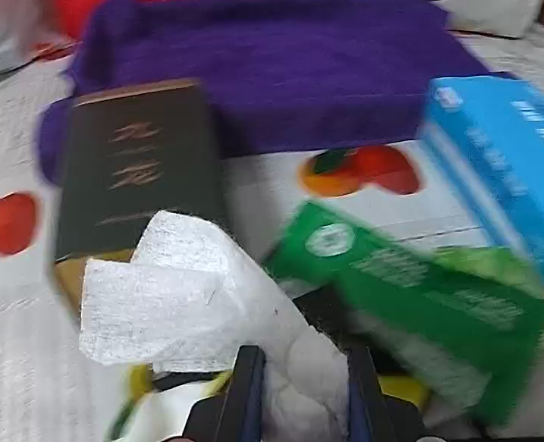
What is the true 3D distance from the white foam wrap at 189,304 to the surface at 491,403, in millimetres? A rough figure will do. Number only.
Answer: 111
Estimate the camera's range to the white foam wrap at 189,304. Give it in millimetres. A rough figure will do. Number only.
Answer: 131
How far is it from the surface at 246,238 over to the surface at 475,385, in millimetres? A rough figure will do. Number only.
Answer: 148
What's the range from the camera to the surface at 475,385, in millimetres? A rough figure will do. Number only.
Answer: 150
